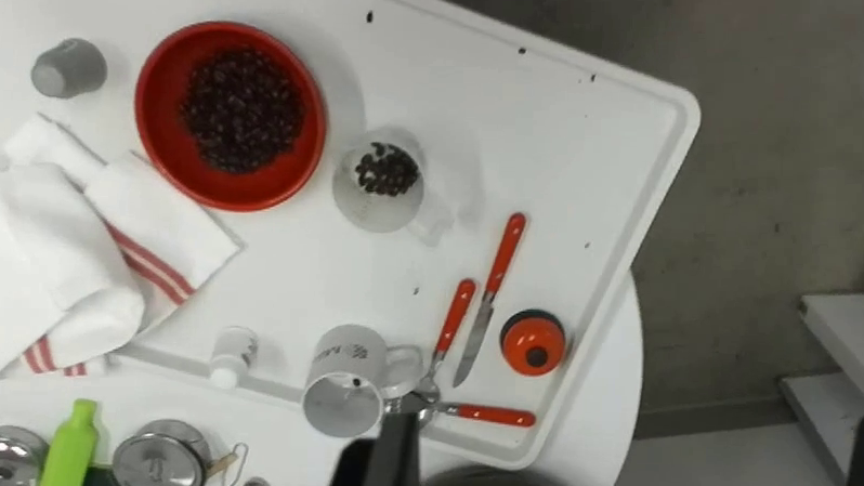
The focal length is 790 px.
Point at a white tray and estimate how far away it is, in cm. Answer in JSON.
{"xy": [534, 125], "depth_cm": 75.0}
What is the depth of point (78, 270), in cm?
71.7
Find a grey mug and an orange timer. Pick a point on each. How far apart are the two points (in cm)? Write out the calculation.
Grey mug: pixel (347, 379), depth ≈ 80.8 cm
Orange timer: pixel (534, 343), depth ≈ 82.1 cm
Difference across the image ≈ 19.5 cm
Depth difference = 82.1 - 80.8 = 1.3 cm
Straight-line distance = sqrt(difference across the image^2 + depth difference^2) = sqrt(19.5^2 + 1.3^2) = 19.5 cm
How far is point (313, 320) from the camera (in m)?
0.845
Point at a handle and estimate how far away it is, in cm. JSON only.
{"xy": [433, 221], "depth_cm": 79.4}
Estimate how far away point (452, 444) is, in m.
0.917
